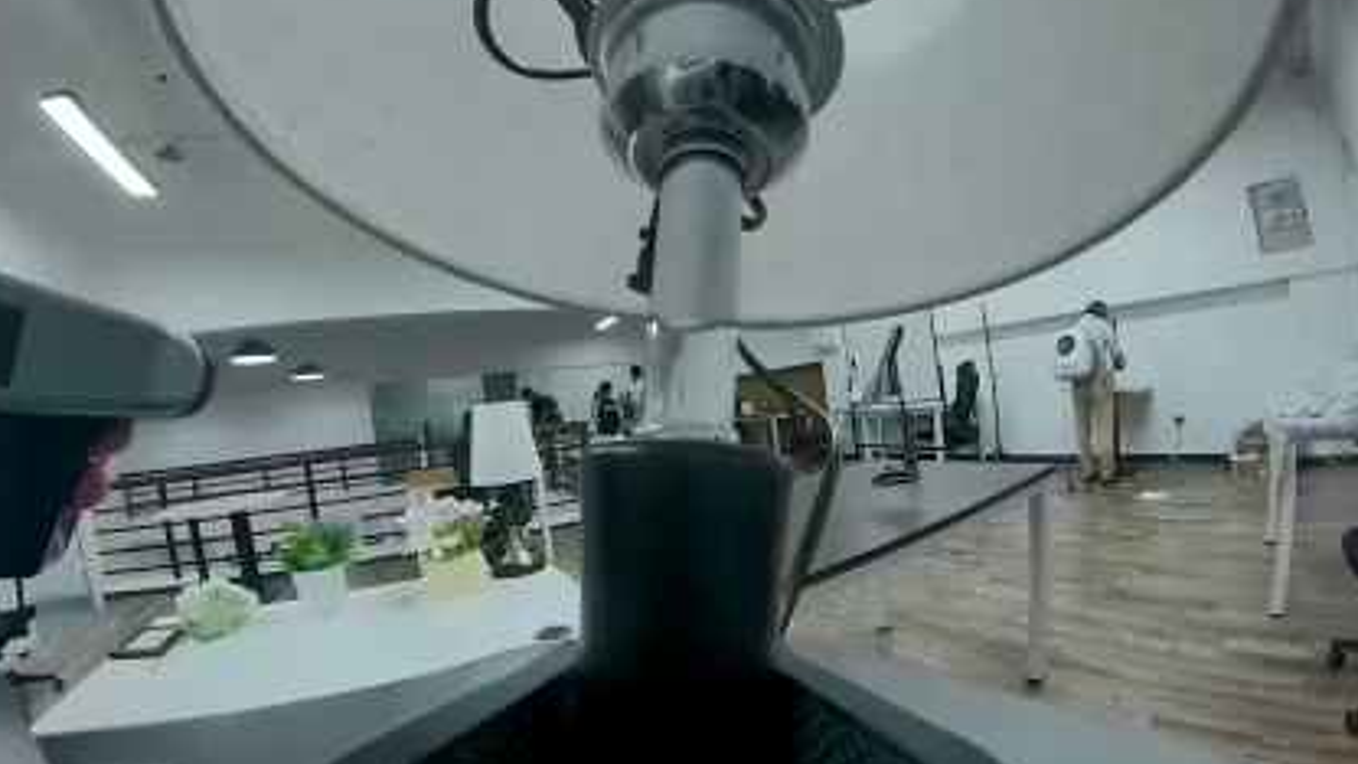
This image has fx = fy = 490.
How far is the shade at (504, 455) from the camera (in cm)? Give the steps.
Physical size ~ 16.9 cm
Edge pixels: (504, 403), (504, 484)
Size in pixels = 484 - 403 = 81 px
Distance = focal length * physical size / size in pixels = 490 * 16.9 / 81 = 102.2 cm
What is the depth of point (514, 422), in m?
1.010
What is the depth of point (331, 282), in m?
3.513
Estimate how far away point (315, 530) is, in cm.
76.7
